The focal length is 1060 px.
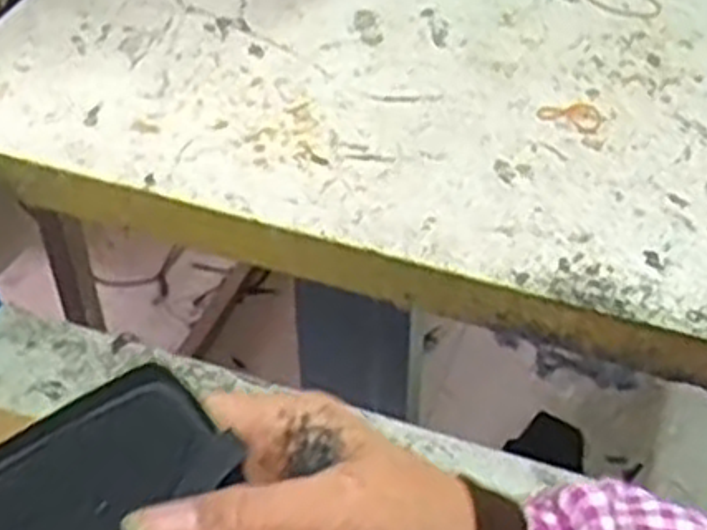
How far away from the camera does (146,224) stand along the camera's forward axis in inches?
24.90

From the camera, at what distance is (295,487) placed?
0.294 meters

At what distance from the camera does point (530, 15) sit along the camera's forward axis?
2.519 feet

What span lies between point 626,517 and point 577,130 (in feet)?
1.222

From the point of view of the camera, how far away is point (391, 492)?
0.301 m

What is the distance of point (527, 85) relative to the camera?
2.309 ft

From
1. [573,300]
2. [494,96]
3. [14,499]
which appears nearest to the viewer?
[14,499]

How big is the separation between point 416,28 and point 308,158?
0.169 meters

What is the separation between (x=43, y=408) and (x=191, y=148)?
17.5cm

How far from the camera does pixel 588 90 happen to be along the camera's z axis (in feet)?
2.296

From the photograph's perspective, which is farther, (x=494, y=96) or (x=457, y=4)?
(x=457, y=4)

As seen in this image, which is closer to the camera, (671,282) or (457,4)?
(671,282)

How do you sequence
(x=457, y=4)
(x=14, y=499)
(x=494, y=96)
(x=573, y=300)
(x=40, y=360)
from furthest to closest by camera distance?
1. (x=457, y=4)
2. (x=494, y=96)
3. (x=40, y=360)
4. (x=573, y=300)
5. (x=14, y=499)

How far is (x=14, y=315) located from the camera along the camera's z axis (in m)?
0.644

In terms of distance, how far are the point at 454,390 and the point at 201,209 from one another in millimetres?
877

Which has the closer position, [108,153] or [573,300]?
[573,300]

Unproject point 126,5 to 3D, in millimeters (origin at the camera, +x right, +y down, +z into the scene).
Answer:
(-163, -186, 765)

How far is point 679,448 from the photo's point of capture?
4.439 feet

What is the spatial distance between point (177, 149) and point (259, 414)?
1.161 ft

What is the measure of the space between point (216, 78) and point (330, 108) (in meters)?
0.082

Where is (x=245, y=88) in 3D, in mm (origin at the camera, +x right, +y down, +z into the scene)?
(-70, -116, 696)

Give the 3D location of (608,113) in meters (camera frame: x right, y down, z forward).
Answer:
(0.164, -0.098, 0.679)

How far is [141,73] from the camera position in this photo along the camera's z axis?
0.703 metres
